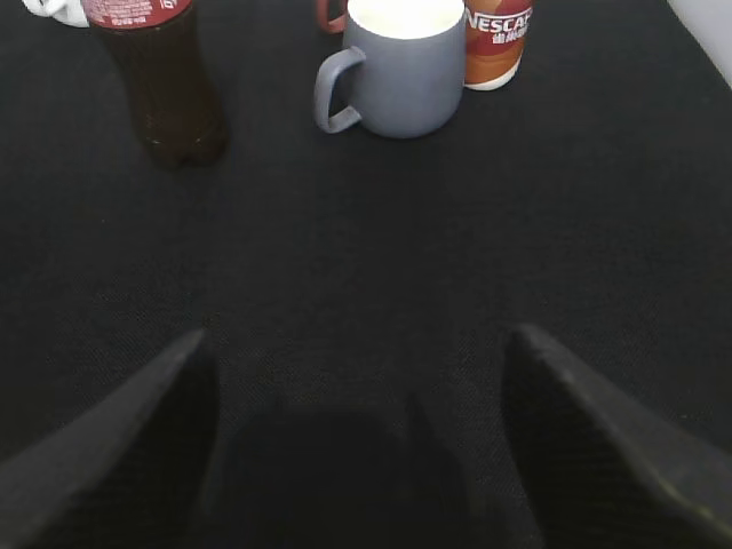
The depth of the spot at pixel [357, 406] is 11.1 inches.
Relative to the camera, the spot at pixel [319, 355] sits at a depth of 11.8 inches.
From the lens, the spot at pixel [593, 201] is about 14.1 inches away.
Out of the spot at pixel [628, 532] and the spot at pixel [622, 132], the one further from the camera is the spot at pixel [622, 132].
From the lens, the spot at pixel [125, 211] is about 14.1 inches away.
From where the picture was taken, the spot at pixel [286, 334] is about 12.0 inches away.
The direct distance between the spot at pixel [622, 132] and the spot at pixel [125, 211] works out to 13.3 inches.
